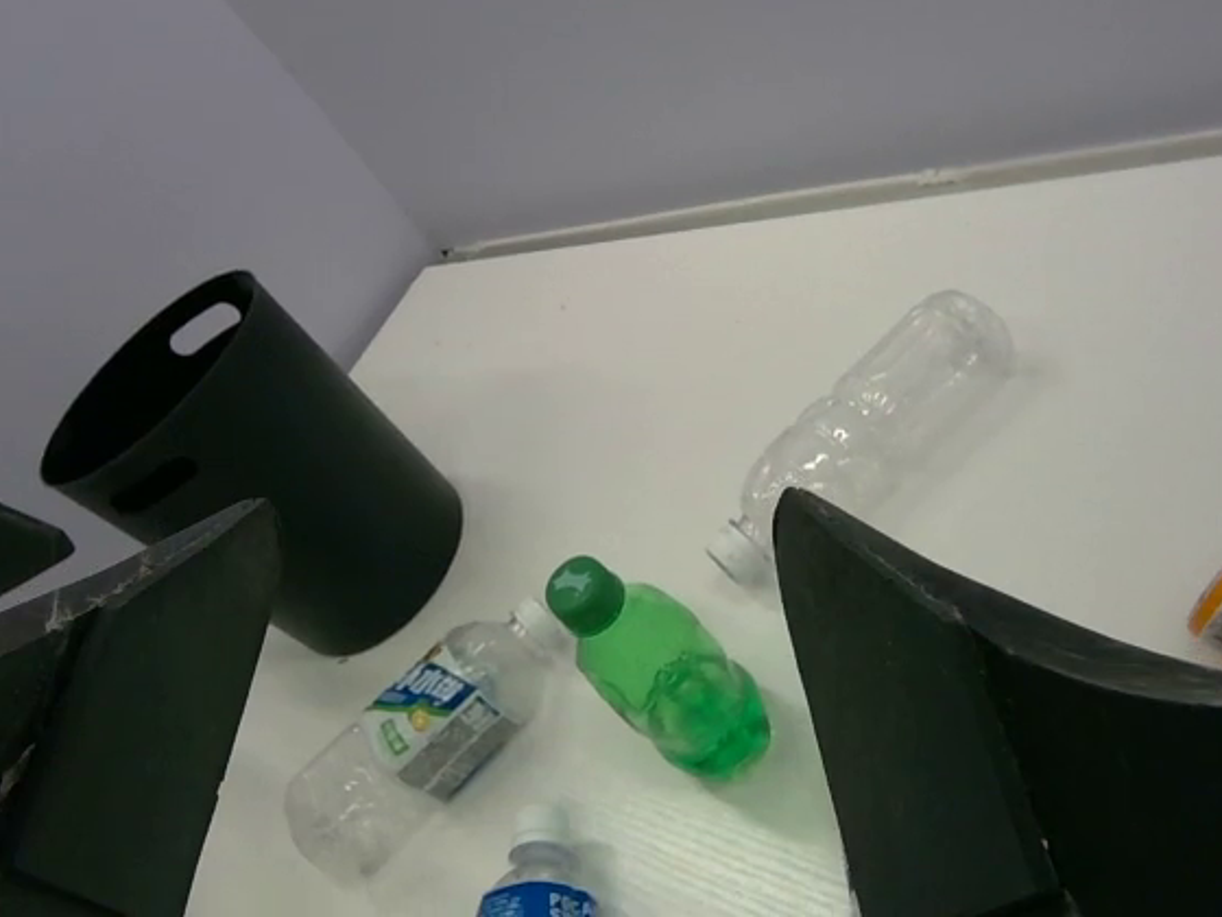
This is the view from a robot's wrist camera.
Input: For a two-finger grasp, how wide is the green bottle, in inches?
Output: Approximately 2.1 in.
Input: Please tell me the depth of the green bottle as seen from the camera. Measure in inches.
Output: 14.7 in or so.
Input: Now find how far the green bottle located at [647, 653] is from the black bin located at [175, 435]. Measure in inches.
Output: roughly 12.4 in
